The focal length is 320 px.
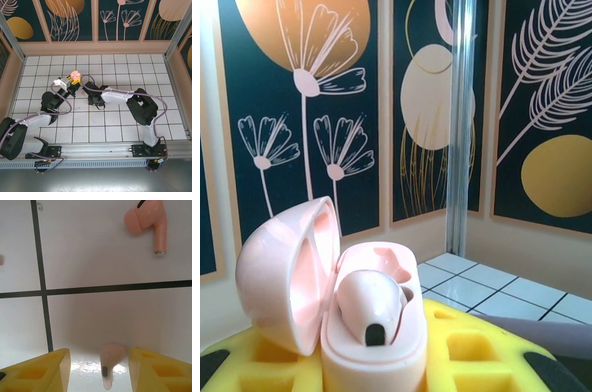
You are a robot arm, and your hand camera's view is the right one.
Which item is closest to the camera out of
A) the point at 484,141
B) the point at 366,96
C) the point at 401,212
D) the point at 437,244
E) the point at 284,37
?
the point at 284,37

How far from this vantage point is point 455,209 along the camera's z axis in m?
0.908

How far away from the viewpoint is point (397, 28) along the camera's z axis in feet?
2.255

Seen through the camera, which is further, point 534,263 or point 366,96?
point 534,263

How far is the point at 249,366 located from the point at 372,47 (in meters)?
0.677

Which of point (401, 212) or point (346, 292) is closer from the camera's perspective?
point (346, 292)

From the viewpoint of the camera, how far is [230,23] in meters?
0.454

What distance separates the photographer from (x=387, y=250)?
90mm

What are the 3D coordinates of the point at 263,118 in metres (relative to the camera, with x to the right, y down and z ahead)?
(-0.215, -0.126, 0.510)

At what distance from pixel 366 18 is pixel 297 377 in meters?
0.686

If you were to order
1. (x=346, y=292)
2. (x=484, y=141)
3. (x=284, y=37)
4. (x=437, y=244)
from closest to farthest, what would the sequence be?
(x=346, y=292) → (x=284, y=37) → (x=484, y=141) → (x=437, y=244)

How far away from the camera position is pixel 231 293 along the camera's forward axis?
51.0cm

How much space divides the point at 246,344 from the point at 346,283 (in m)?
0.024

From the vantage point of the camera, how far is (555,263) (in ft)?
2.494

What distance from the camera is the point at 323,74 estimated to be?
0.577 metres

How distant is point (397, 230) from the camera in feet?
2.554

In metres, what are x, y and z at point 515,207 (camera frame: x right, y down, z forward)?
(0.291, 0.027, 0.812)

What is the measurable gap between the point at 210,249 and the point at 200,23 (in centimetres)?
32.8

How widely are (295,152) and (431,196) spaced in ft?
1.335

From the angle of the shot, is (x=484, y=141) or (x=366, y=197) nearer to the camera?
(x=366, y=197)

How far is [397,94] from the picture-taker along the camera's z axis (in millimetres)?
715

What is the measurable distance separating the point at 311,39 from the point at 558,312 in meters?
0.655

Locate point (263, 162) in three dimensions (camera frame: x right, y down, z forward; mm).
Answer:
(-220, -55, 519)
